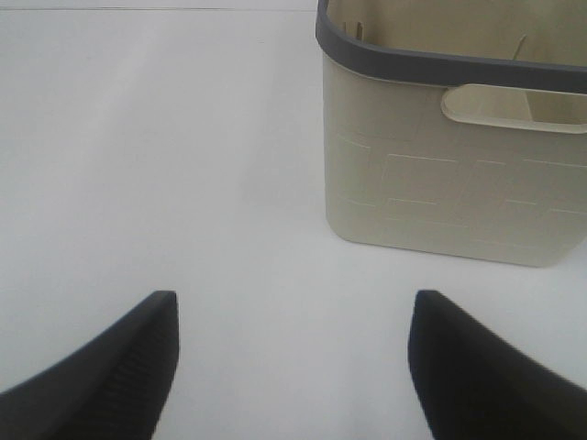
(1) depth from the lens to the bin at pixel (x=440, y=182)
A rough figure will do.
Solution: 33 centimetres.
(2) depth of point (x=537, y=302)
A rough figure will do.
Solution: 38 centimetres.
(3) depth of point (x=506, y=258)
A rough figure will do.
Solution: 40 centimetres.
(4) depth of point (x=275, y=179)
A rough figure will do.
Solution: 47 centimetres.
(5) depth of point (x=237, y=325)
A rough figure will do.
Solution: 37 centimetres.
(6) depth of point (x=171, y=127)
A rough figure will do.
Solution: 53 centimetres.
